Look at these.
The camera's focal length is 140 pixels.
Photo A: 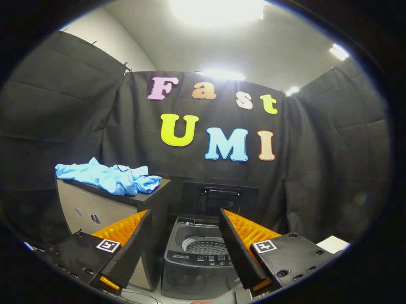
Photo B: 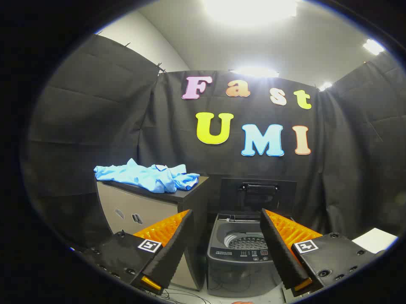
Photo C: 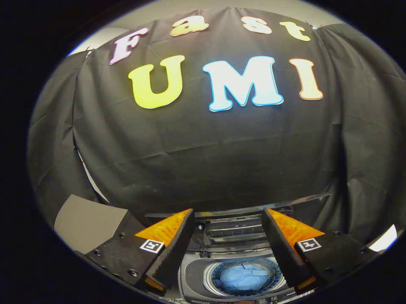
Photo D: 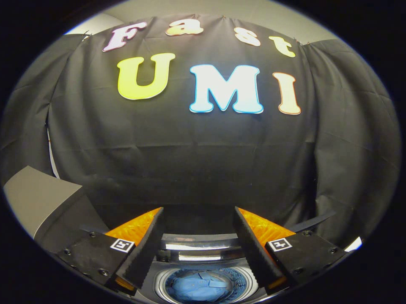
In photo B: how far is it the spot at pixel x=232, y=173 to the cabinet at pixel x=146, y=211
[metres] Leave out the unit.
0.825
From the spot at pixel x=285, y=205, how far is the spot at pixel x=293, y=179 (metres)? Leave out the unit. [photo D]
0.248
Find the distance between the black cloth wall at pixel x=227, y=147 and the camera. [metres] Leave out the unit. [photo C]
0.692
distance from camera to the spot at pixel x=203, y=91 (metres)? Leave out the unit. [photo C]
0.609
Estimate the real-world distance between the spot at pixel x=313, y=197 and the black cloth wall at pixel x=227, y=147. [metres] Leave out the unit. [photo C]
0.534
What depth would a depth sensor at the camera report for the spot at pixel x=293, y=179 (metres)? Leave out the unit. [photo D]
0.755
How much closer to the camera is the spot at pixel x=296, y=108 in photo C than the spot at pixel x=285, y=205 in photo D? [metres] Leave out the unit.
0.250
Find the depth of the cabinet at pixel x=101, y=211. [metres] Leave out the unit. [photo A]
0.275
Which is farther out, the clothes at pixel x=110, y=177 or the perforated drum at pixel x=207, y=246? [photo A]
perforated drum
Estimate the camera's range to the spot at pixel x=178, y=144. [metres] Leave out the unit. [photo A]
1.104
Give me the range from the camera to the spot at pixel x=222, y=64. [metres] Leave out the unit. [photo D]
0.577
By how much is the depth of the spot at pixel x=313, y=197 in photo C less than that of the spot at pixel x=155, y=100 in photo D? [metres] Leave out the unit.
0.430
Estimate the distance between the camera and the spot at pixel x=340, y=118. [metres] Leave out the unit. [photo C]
0.478
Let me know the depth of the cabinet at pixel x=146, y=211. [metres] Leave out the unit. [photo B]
0.342
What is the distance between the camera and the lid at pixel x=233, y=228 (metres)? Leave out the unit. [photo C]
0.205
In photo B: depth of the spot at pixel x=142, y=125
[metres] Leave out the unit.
1.065
